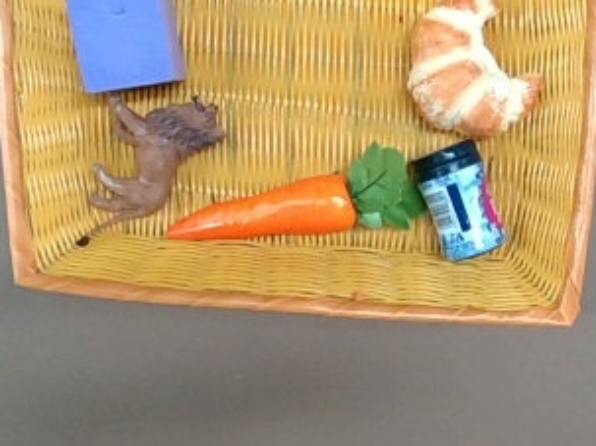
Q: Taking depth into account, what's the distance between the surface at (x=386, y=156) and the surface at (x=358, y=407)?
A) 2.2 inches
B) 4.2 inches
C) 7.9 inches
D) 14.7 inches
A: C) 7.9 inches
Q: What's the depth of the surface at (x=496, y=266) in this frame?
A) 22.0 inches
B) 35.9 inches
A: A) 22.0 inches
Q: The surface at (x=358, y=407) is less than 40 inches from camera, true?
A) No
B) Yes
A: B) Yes
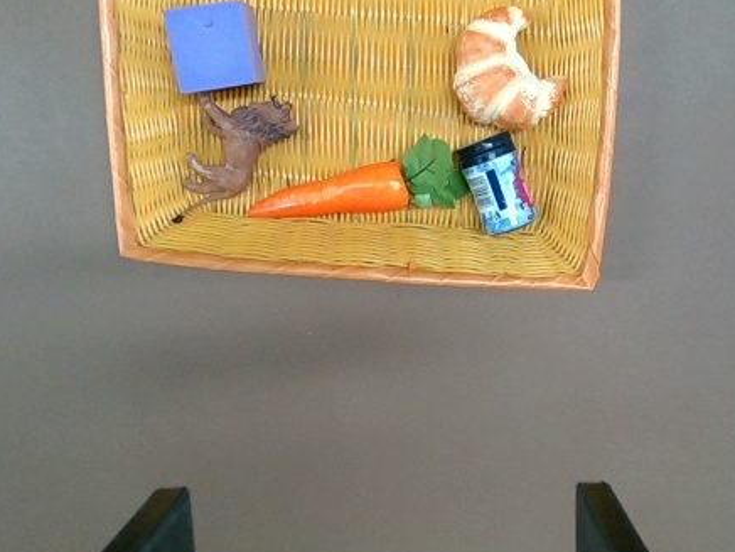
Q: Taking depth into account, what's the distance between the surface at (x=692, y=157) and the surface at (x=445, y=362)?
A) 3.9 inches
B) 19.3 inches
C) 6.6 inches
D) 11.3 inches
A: D) 11.3 inches
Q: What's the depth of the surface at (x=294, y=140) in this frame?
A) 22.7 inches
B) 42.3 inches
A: A) 22.7 inches
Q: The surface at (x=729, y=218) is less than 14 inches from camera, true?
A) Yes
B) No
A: B) No
